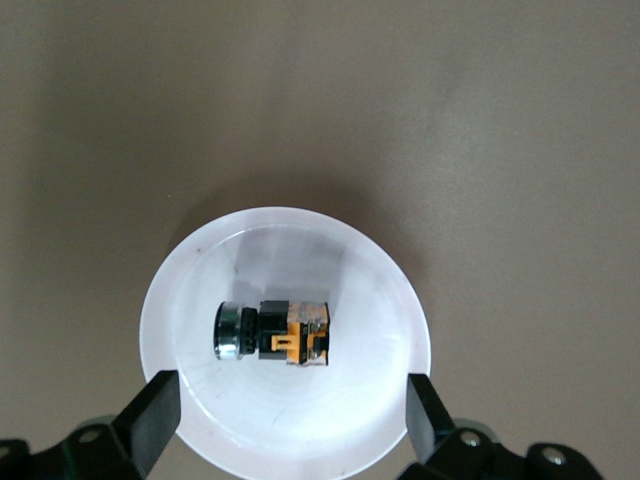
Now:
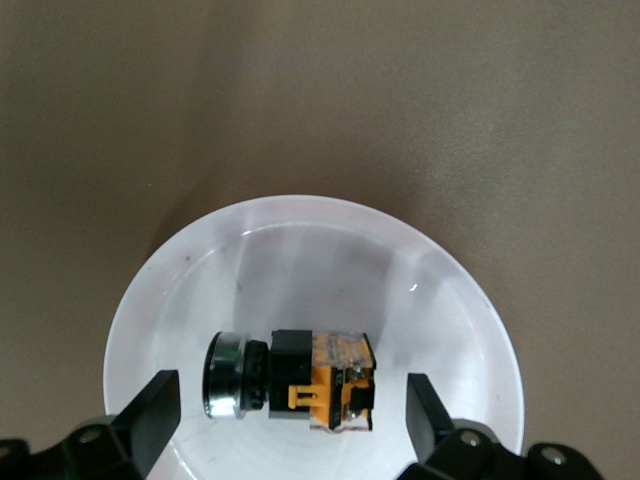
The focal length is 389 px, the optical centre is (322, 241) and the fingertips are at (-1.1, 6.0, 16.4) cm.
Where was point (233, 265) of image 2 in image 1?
[232, 254]
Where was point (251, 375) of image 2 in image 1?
[246, 329]
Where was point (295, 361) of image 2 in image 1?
[276, 320]
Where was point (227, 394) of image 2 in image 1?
[230, 342]
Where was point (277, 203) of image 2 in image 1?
[262, 212]
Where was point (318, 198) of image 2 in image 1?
[292, 209]
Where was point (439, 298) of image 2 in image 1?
[377, 278]
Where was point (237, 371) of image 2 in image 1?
[237, 327]
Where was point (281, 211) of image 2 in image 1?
[265, 217]
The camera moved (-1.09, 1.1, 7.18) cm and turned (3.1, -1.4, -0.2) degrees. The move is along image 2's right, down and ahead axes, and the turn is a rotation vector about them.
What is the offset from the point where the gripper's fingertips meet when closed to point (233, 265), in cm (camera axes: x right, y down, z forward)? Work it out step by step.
In image 1: (232, 254)
Lens distortion: small
With the camera's turn undone = (232, 254) rotated by (-3.1, 1.4, 0.2) degrees = (242, 275)
Disparity in y = 275 - 265 = 10 px
Pixels from centre = 275 - 241 = 34 px
Depth = (focal length · move down - pixels from centre · move ahead) / disparity = (389 · 1.1 - 34 · 7.18) / 10 = (427.9 - 244.12) / 10 = 183.78 / 10 = 18.4 cm
Right of the camera = (x - centre x) · depth / focal length = (233 - 322) · 18.4 / 389 = -4.2 cm
Down from the camera = (y - centre y) · depth / focal length = (265 - 241) · 18.4 / 389 = 1.1 cm
From the fingertips = (right, down, depth) - fingertips = (-4.2, 1.1, 18.4) - (-1.1, 6.0, 16.4) = (-3.1, -4.9, 2.0) cm
Between the fingers? no
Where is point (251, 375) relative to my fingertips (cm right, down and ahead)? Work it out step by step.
In image 1: (246, 329)
Lens distortion: small
With the camera's turn undone = (246, 329) rotated by (-3.1, 1.4, 0.2) degrees = (255, 351)
Disparity in y = 351 - 375 = -24 px
Pixels from centre = 351 - 241 = 110 px
Depth = (focal length · move down - pixels from centre · move ahead) / disparity = (389 · 1.1 - 110 · 7.18) / (-24) = (427.9 - 789.8) / (-24) = -361.9 / (-24) = 15.1 cm
Right of the camera = (x - centre x) · depth / focal length = (251 - 322) · 15.1 / 389 = -2.8 cm
Down from the camera = (y - centre y) · depth / focal length = (375 - 241) · 15.1 / 389 = 5.2 cm
From the fingertips = (right, down, depth) - fingertips = (-2.8, 5.2, 15.1) - (-1.1, 6.0, 16.4) = (-1.7, -0.8, -1.3) cm
Between the fingers? yes
